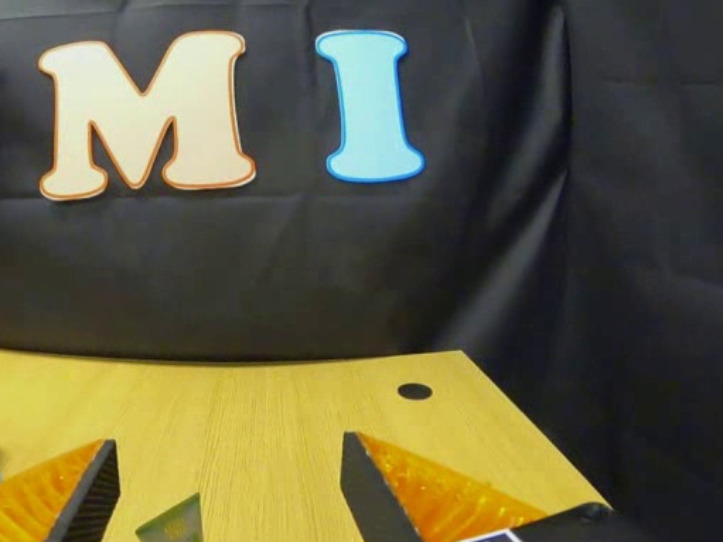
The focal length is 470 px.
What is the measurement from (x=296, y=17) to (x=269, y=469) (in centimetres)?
80.0

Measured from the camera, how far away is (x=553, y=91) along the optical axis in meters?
0.822

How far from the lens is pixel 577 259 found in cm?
86.9

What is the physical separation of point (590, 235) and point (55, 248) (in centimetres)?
99.6

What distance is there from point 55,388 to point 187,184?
44.0 centimetres

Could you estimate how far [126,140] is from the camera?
637mm

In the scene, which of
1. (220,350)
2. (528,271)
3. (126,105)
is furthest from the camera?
(528,271)

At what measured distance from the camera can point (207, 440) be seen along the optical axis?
0.534m

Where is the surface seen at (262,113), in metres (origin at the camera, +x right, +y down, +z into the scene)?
(-0.152, -0.293, 0.697)

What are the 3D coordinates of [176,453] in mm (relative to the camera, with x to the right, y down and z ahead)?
(-214, 264, 494)

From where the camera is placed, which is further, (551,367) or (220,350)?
(551,367)

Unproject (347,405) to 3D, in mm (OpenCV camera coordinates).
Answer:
(-12, 227, 659)

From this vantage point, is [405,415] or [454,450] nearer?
[454,450]

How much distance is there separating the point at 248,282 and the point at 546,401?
27.69 inches

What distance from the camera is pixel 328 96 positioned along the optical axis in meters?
0.722

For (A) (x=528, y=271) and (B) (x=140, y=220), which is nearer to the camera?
(B) (x=140, y=220)

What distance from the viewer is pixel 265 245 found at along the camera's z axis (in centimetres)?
72.9

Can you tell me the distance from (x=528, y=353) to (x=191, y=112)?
2.733ft

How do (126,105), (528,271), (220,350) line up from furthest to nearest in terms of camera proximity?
(528,271)
(220,350)
(126,105)

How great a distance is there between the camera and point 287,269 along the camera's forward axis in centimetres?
74.8

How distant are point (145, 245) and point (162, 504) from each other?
1.524 feet

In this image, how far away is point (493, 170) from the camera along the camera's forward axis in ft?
2.663

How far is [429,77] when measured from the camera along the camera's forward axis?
762 mm
